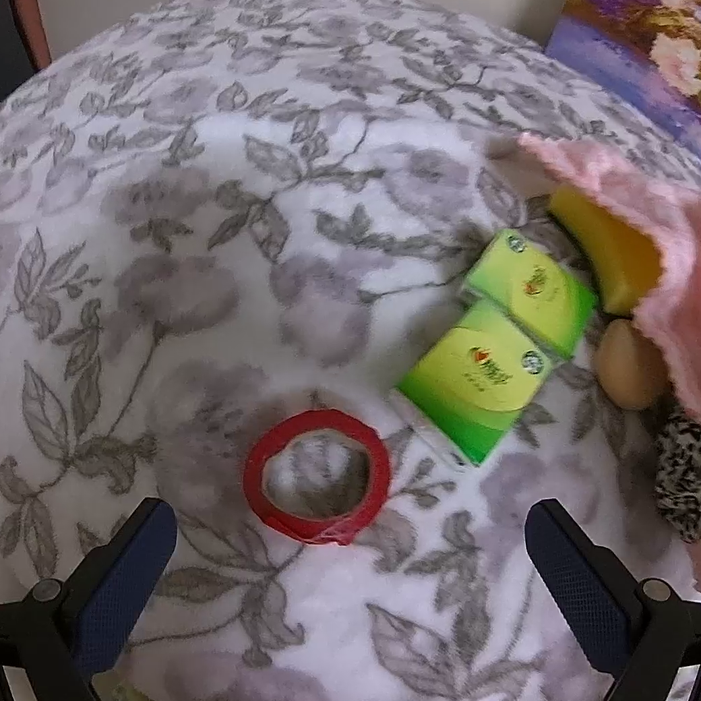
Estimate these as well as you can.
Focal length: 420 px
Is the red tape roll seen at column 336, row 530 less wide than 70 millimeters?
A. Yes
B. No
A.
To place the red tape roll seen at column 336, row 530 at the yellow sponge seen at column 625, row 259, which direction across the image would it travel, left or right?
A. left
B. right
B.
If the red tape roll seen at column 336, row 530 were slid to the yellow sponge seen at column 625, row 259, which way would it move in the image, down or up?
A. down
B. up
B.
